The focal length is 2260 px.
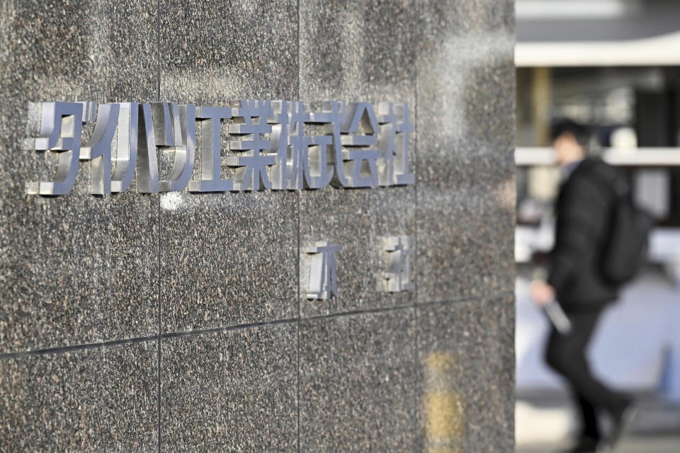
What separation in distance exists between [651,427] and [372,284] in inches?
317

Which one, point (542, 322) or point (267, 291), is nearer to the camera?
point (267, 291)

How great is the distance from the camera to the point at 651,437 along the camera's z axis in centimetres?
1507

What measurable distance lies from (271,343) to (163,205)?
951mm

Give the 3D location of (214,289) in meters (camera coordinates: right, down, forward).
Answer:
(-0.37, 0.19, 6.72)

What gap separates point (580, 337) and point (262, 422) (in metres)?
7.16

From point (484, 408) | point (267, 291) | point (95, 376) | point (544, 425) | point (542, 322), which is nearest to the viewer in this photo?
point (95, 376)

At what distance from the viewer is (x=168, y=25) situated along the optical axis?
6.44 metres

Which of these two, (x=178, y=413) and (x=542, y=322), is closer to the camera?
(x=178, y=413)

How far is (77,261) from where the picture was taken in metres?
5.86

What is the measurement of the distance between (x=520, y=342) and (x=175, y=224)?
45.7 feet

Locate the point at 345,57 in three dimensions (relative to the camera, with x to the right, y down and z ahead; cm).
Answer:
(2, -58, 776)

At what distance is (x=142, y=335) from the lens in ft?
20.5

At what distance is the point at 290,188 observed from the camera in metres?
7.19

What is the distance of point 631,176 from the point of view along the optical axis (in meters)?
22.4

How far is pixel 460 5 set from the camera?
29.5 ft

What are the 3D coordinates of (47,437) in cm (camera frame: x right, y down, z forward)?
(-74, 53, 573)

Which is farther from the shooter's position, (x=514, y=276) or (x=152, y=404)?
(x=514, y=276)

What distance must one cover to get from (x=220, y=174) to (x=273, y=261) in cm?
57

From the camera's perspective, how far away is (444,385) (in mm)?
8806

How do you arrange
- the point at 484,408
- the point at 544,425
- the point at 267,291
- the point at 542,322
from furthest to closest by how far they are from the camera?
the point at 542,322, the point at 544,425, the point at 484,408, the point at 267,291

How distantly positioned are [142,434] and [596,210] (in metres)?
7.97

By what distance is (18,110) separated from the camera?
5.53m
